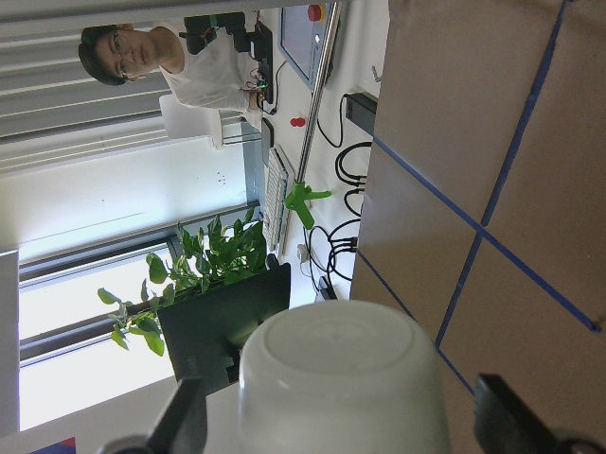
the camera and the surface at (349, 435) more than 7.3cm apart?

Yes

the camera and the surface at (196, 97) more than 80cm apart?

Yes

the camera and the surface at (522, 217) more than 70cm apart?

No

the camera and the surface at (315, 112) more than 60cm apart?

Yes

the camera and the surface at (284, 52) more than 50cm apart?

Yes

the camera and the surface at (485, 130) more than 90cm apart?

No

